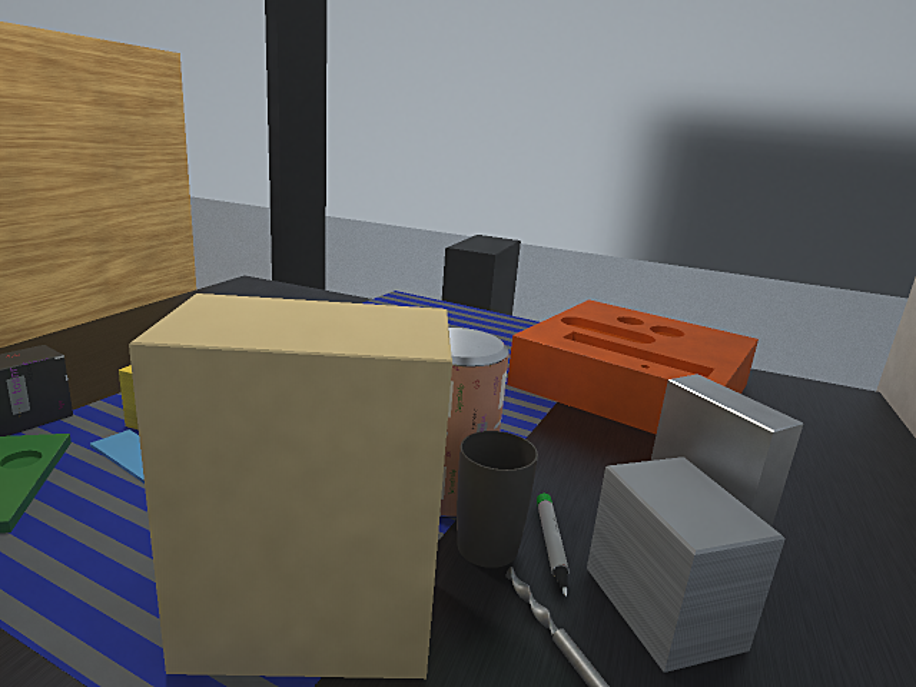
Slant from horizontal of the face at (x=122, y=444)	0°
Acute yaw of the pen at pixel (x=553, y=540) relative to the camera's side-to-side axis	90°
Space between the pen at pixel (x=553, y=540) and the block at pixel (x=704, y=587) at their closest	1.4cm
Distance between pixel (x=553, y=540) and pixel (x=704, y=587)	11.3cm
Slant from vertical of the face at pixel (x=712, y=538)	90°
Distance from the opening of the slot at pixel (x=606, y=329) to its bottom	1.0cm
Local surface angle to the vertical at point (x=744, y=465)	0°
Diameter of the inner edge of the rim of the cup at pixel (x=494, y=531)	4.6cm
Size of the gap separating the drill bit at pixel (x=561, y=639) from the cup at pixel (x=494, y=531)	0.9cm
